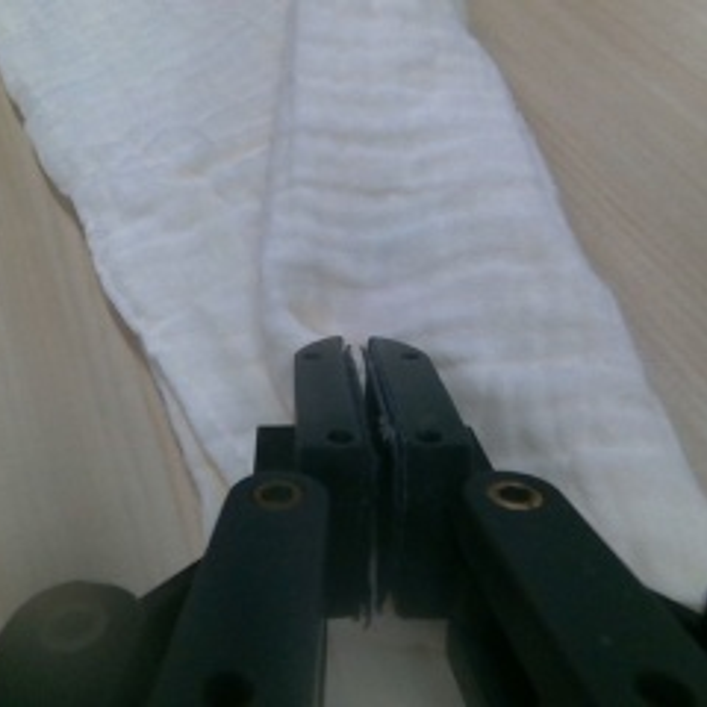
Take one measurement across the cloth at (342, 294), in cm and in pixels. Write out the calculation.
Real size ≈ 8.8 cm
Edge pixels: (166, 380), (556, 191)
Apparent size = √((556 − 166)² + (380 − 191)²) = 433 px
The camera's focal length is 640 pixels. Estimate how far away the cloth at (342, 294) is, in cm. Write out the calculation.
Distance = focal length × real size / apparent size = 640 × 8.8 / 433 = 13.0 cm
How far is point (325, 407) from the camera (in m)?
0.083
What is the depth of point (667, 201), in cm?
12.8
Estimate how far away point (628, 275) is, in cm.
12.2
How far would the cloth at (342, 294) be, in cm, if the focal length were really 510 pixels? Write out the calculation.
Distance = focal length × real size / apparent size = 510 × 8.8 / 433 = 10.4 cm
